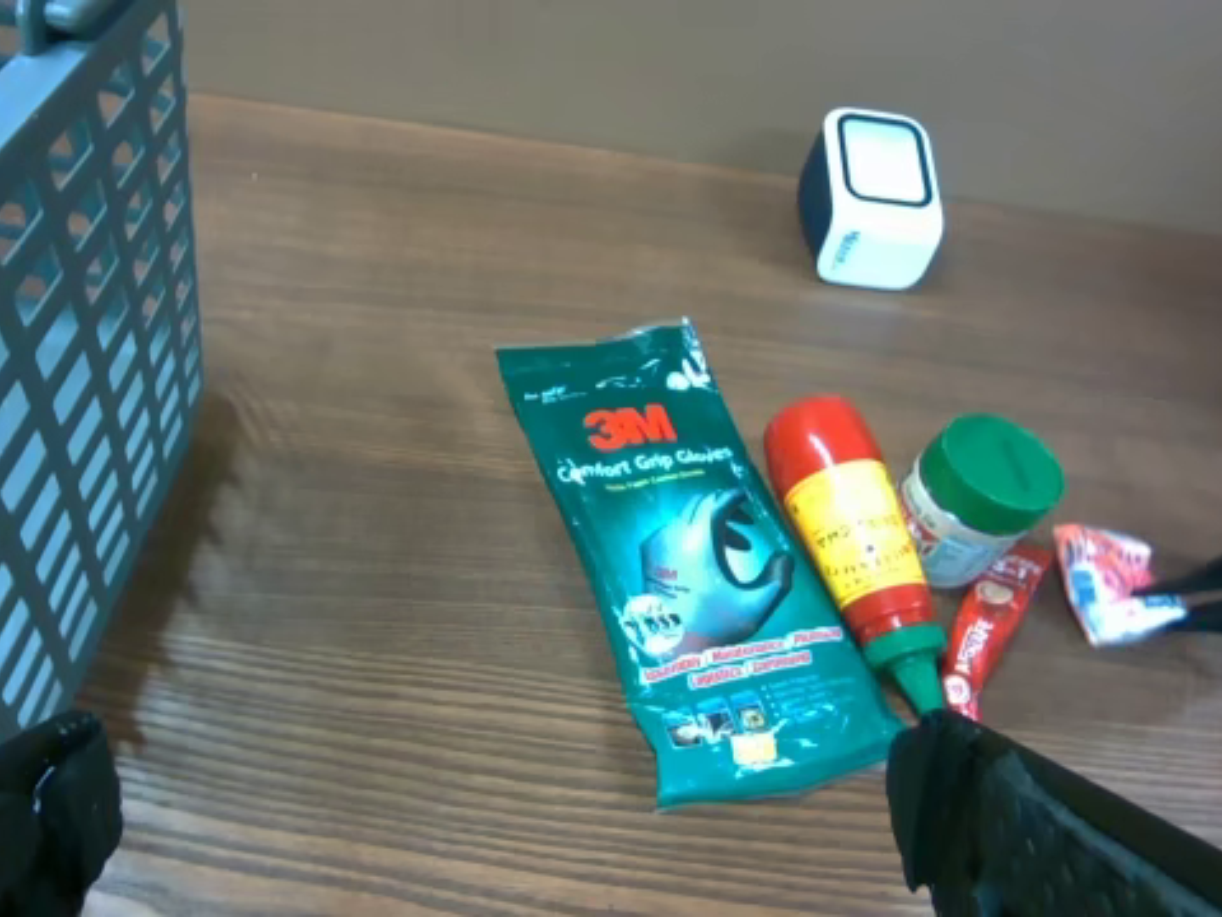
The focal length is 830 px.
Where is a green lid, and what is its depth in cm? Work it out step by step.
Location: (991, 472)
Endpoints: (945, 429), (1037, 521)
Size in the image = sqrt((1037 - 945)^2 + (521 - 429)^2) = 130 px
Actual size ≈ 6.3 cm
Distance from the camera = focal length * actual size / size in the image = 830 * 6.3 / 130 = 40.2 cm
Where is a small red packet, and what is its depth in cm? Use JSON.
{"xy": [1004, 589], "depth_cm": 46.9}
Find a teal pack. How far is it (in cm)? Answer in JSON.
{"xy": [754, 699], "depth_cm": 39.4}
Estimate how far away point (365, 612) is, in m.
0.420
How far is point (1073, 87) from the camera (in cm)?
67.5
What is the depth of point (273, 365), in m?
0.517
